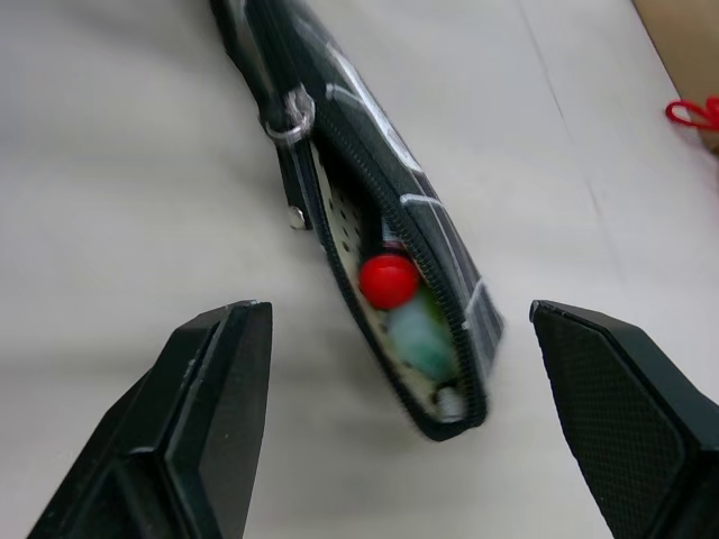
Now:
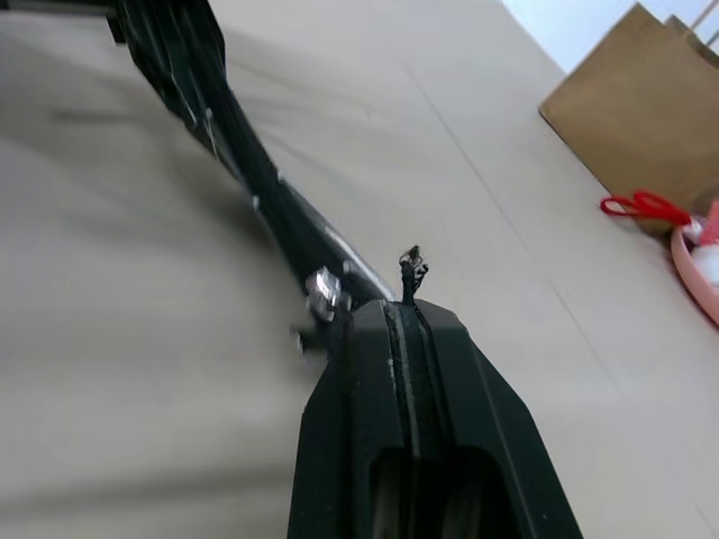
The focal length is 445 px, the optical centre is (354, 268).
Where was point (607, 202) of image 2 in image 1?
[674, 107]
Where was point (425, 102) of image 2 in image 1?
out of view
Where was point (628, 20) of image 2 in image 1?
out of view
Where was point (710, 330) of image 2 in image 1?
out of view
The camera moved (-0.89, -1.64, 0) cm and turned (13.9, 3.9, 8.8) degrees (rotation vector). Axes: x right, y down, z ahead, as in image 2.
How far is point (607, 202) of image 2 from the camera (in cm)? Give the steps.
In image 1: (674, 107)
Lens distortion: small
Corrected for the turn = (674, 107) rotated by (-13.9, -3.9, -8.8) degrees = (595, 186)
Disparity in y = 186 - 202 = -16 px
Pixels from centre = 186 - 268 = -82 px
Depth = (focal length · move down - pixels from centre · move ahead) / disparity = (445 · (-1.64) - (-82) · 0) / (-16) = (-729.8 - 0) / (-16) = -729.8 / (-16) = 45.6 cm
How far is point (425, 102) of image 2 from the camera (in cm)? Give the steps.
In image 1: out of view, so can't triangulate
Estimated depth ≈ 42.2 cm
